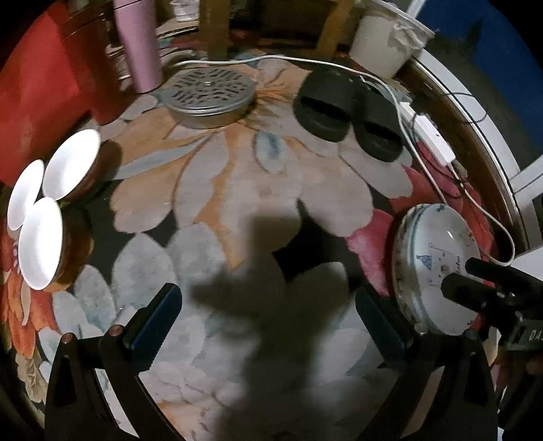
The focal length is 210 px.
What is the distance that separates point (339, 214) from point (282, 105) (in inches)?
8.04

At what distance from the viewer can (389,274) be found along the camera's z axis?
0.767 feet

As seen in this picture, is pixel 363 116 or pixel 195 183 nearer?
pixel 195 183

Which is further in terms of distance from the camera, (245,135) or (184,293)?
(245,135)

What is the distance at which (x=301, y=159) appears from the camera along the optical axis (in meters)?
0.270

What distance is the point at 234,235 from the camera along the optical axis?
0.720ft

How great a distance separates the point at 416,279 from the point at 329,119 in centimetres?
26.8

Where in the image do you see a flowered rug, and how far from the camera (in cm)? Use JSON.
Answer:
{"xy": [238, 175], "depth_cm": 24.5}

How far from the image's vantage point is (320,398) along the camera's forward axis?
0.557 feet

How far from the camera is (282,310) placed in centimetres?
20.1

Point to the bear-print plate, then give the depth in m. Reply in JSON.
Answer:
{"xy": [437, 267], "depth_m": 0.217}

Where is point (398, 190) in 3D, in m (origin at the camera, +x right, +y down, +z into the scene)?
(0.205, -0.058, 0.286)

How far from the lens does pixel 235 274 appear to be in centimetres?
20.6

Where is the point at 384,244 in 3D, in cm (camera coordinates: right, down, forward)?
(15.1, 2.4, 24.7)

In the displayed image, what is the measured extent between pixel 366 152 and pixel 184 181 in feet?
0.901

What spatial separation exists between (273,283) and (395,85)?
66.5cm

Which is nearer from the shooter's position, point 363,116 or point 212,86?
point 212,86

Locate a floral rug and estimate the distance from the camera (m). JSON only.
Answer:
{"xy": [210, 189], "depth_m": 0.233}

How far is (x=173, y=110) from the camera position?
231 millimetres

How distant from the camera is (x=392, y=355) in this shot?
63mm

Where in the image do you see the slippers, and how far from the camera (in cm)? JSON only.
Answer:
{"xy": [342, 112], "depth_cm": 28.2}
